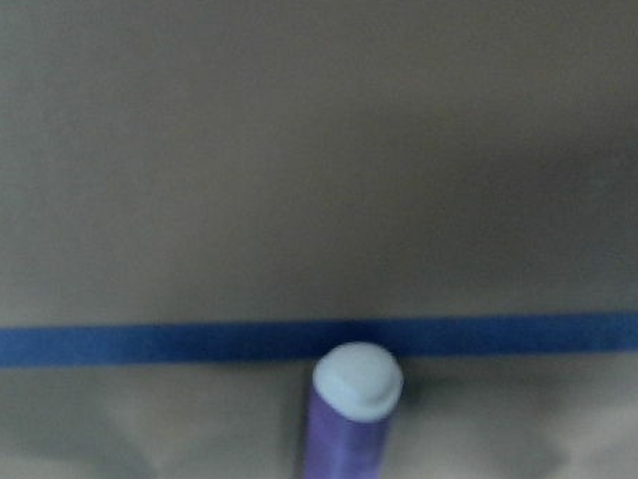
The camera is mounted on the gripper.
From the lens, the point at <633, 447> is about 139 millimetres away.
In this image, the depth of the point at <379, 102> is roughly 89 millimetres.
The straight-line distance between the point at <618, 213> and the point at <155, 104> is 71 millimetres.
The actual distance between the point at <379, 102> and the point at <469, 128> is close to 13 millimetres.
